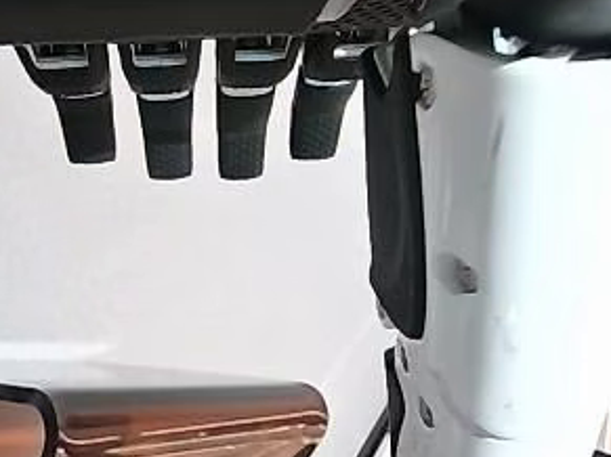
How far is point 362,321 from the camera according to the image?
4.347 ft

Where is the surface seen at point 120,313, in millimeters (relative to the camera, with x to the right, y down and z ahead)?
(-240, 110, 842)

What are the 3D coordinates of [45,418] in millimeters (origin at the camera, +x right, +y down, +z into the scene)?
(-146, 106, 359)

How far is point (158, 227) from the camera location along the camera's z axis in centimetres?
93.8

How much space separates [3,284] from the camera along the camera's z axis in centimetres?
70.9

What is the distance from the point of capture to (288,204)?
3.978ft

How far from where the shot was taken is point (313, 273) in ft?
4.026

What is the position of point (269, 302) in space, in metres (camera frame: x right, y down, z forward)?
(-0.063, 0.122, 1.100)

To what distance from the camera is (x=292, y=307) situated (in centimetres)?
115.2

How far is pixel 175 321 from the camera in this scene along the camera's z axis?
920 mm

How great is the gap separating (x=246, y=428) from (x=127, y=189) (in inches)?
19.75

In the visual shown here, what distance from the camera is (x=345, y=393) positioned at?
1212 mm

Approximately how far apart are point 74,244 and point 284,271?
0.430 m

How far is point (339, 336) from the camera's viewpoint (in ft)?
4.071

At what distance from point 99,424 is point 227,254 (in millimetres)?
667
